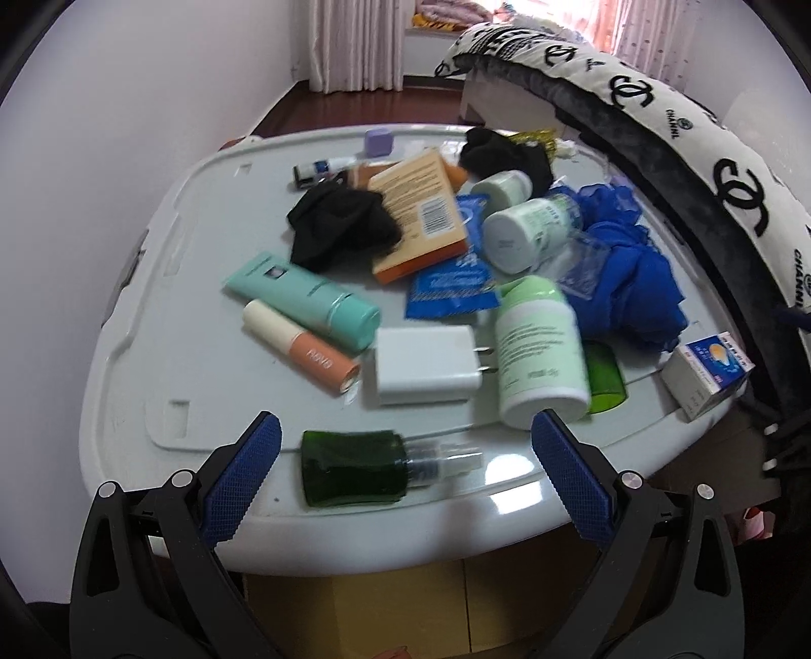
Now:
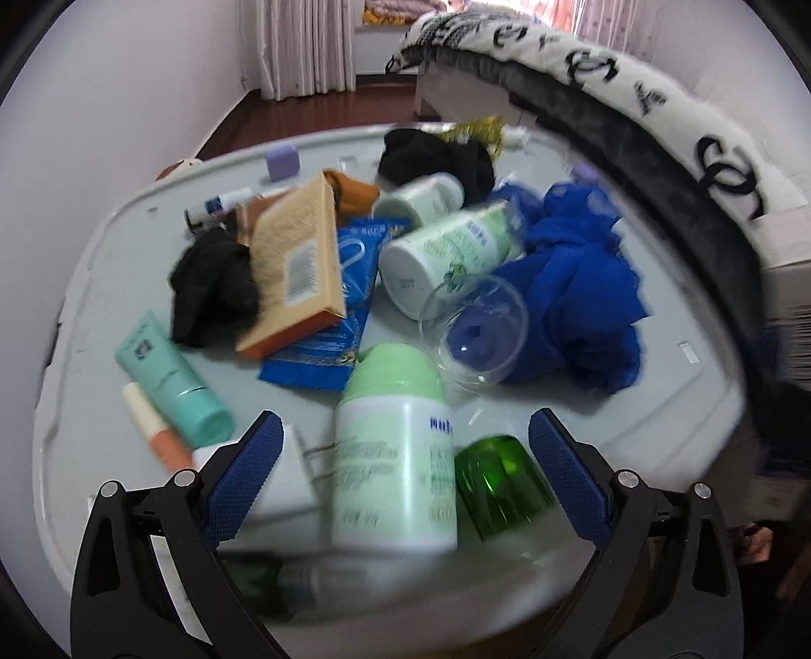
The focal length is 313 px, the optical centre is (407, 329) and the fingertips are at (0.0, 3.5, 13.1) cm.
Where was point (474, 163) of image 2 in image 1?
[542, 164]
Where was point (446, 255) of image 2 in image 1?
[537, 226]
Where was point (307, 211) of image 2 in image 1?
[428, 174]
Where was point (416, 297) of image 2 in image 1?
[513, 255]
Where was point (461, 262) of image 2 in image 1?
[546, 233]
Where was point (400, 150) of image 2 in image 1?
[481, 145]
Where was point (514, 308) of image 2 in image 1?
[581, 275]
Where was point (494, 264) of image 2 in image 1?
[563, 239]
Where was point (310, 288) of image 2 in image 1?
[447, 225]
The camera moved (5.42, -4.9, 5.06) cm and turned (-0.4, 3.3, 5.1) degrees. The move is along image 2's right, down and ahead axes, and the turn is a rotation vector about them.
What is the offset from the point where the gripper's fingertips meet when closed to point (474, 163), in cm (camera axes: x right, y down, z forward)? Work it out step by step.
Match in image 1: (542, 164)
Lens distortion: too large to triangulate
Depth ≈ 22.8 cm
Right of the camera ≈ 5.5 cm
Down from the camera ≈ -13.6 cm
Offset = (right, down, depth) - fingertips = (5.5, -13.6, 22.8) - (0.0, 3.5, 13.1) = (5.5, -17.1, 9.7) cm
Is that point where the fingertips would close? no
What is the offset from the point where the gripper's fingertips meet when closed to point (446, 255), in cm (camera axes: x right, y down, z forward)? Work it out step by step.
Match in image 1: (537, 226)
Lens distortion: too large to triangulate
Depth ≈ 16.0 cm
Right of the camera = (x - centre x) * depth / focal length = (446 - 407) * 16.0 / 313 = 2.0 cm
Down from the camera = (y - centre y) * depth / focal length = (255 - 329) * 16.0 / 313 = -3.8 cm
Offset = (right, down, depth) - fingertips = (2.0, -3.8, 16.0) - (0.0, 3.5, 13.1) = (2.0, -7.3, 2.9) cm
Is that point where the fingertips would close? no
